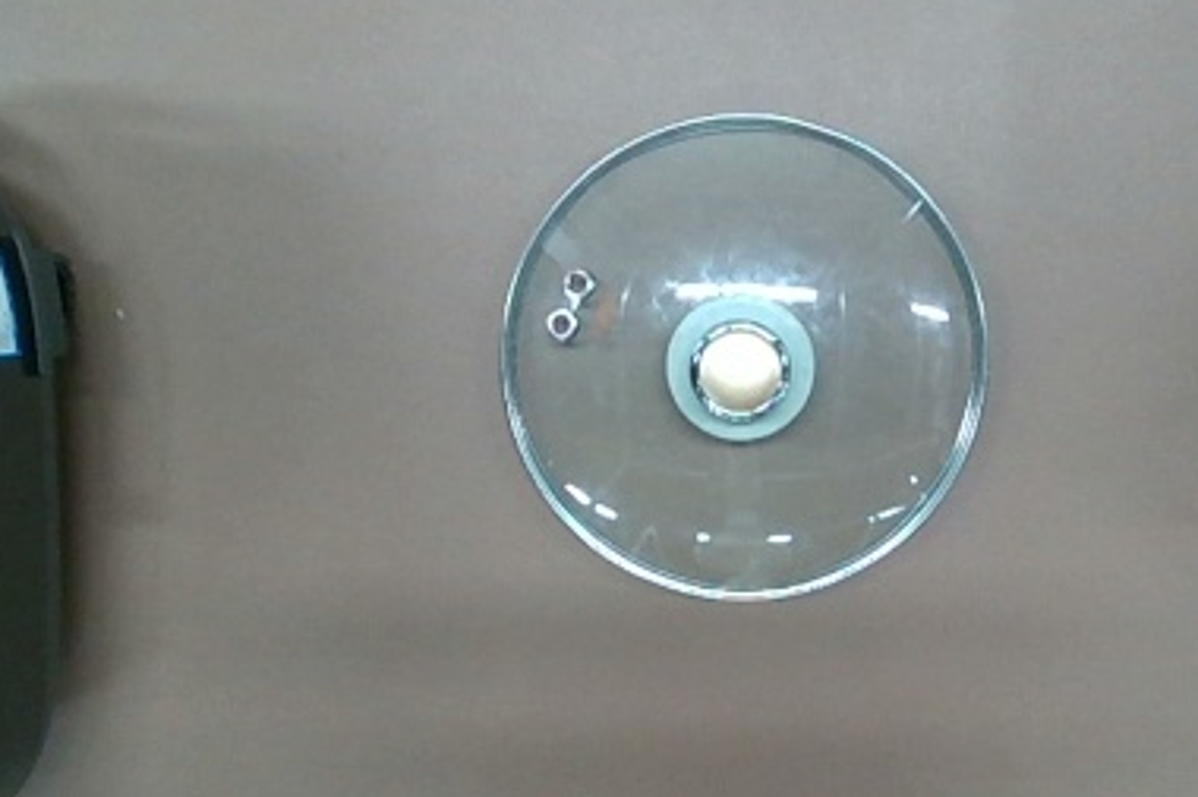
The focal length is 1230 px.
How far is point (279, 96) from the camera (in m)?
0.59
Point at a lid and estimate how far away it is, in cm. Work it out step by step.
Position in the image: (745, 344)
Opposite edges: (502, 357), (985, 357)
Size in the image = 985 - 502 = 483 px
Real size ≈ 23.9 cm
Depth = focal length × real size / size in the image = 1230 × 23.9 / 483 = 60.9 cm
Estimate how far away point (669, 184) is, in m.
0.60
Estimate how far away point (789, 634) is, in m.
0.63
